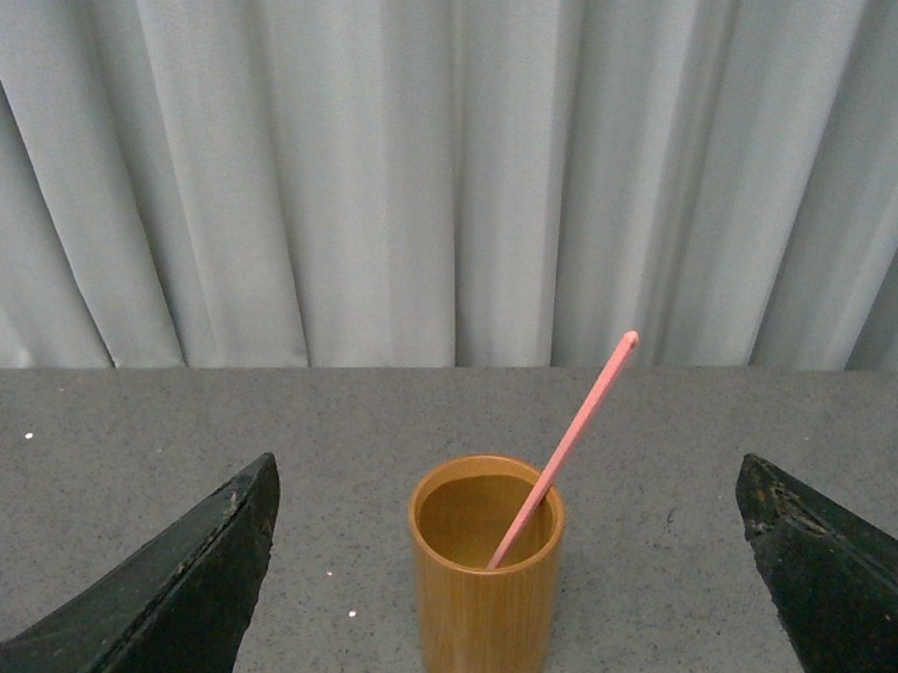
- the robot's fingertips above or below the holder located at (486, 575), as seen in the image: above
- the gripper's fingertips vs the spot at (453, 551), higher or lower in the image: higher
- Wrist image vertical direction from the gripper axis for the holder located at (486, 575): down
